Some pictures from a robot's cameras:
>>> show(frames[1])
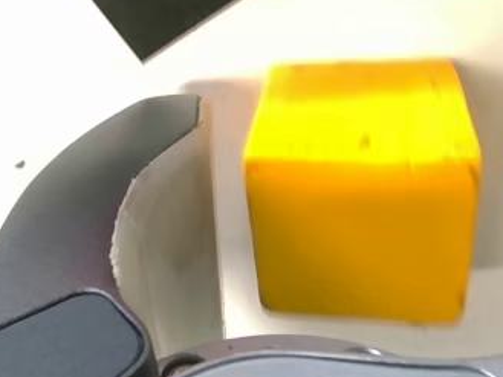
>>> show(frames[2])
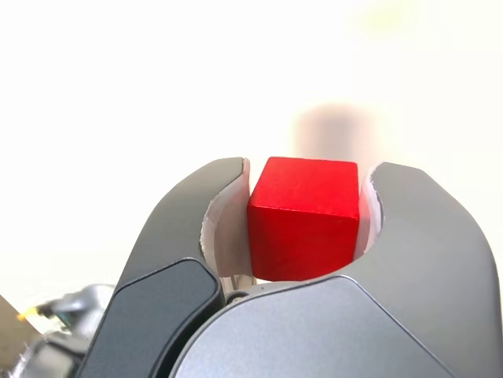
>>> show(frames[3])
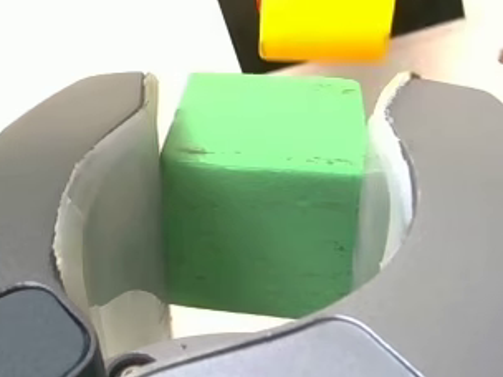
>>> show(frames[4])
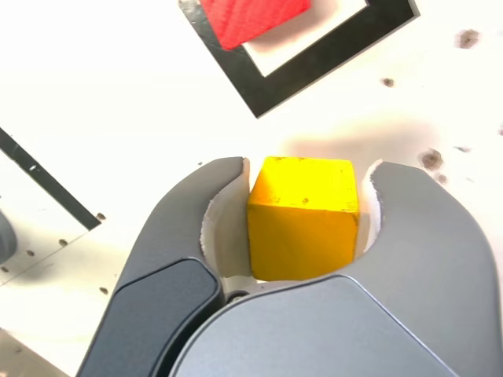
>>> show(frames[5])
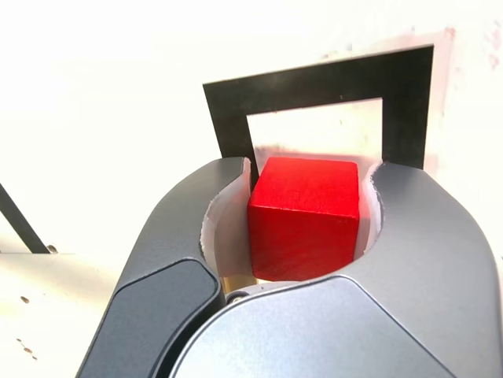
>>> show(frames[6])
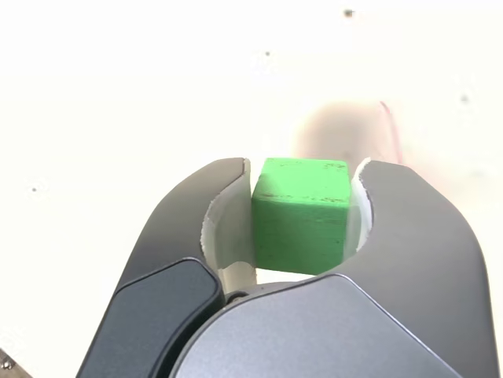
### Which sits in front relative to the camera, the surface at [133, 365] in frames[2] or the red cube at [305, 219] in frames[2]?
The surface at [133, 365] in frames[2] is closer to the camera.

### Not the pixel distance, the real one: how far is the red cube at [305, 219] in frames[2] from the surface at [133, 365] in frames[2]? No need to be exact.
Looks like 3 inches.

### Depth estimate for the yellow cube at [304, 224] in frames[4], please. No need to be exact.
Approximately 4 inches.

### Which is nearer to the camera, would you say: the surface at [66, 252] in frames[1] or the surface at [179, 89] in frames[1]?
the surface at [66, 252] in frames[1]

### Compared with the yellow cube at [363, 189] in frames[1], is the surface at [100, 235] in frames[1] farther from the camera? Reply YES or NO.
NO.

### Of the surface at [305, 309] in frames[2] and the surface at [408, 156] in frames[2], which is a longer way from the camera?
Farther: the surface at [408, 156] in frames[2]

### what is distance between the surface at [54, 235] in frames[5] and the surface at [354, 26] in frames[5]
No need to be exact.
approx 10 inches

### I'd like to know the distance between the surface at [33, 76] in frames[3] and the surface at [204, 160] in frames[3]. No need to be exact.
My estimate is 9 inches.

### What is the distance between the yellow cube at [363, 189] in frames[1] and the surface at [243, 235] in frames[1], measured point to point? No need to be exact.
roughly 3 inches

